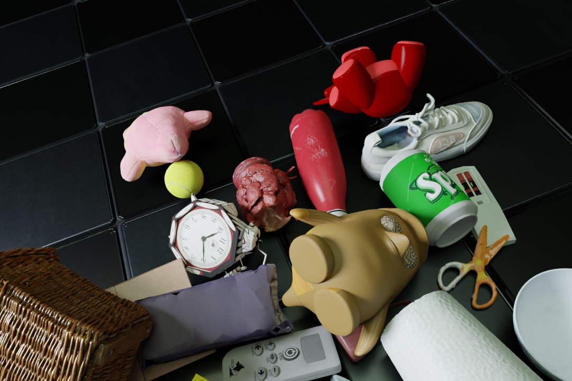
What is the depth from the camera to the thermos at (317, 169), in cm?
78.3
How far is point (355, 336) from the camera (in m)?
0.641
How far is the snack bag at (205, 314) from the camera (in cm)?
65.2
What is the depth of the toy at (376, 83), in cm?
83.2
